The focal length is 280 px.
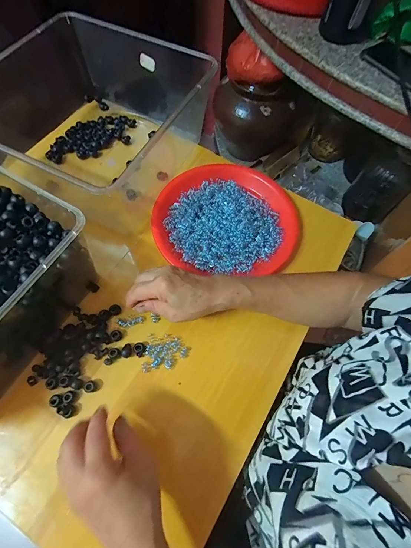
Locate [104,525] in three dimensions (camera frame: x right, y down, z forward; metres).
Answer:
(-0.081, 0.202, 0.225)

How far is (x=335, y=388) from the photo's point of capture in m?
0.241

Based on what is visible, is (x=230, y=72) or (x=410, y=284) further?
(x=230, y=72)

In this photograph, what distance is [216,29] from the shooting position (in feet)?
2.900

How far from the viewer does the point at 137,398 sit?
363mm

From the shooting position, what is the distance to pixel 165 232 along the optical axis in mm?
450

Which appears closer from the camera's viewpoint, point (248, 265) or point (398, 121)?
point (248, 265)

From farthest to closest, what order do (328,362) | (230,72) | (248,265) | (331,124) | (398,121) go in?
(331,124)
(230,72)
(398,121)
(248,265)
(328,362)

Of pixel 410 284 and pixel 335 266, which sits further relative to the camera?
pixel 335 266

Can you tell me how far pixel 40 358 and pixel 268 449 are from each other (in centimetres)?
30.5

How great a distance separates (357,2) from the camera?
0.458 m

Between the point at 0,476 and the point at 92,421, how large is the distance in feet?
0.500

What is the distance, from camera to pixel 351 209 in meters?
1.030

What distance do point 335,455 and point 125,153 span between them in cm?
55.4

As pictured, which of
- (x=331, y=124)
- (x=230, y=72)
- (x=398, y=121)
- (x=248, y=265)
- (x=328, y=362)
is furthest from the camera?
(x=331, y=124)

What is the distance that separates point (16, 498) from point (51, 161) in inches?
19.76

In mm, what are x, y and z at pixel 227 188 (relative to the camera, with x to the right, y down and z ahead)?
(39, -151, 492)

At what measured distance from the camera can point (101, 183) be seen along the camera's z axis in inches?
20.21

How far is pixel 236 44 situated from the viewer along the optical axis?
0.764 meters

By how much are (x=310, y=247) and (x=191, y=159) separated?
0.917 ft

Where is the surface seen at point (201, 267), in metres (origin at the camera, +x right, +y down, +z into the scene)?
(-0.007, -0.009, 0.429)

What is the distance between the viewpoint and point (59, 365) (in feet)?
1.200

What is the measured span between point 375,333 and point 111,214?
1.329ft
